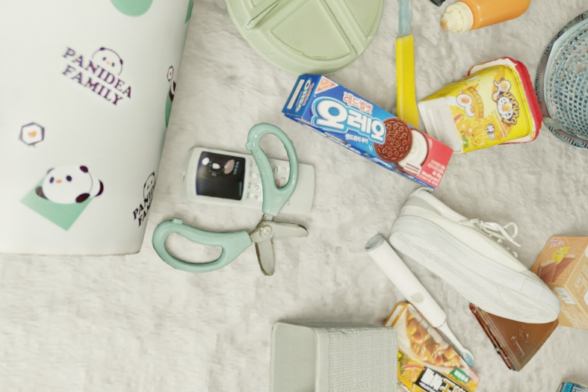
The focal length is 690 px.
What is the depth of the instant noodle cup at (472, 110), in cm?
89.3
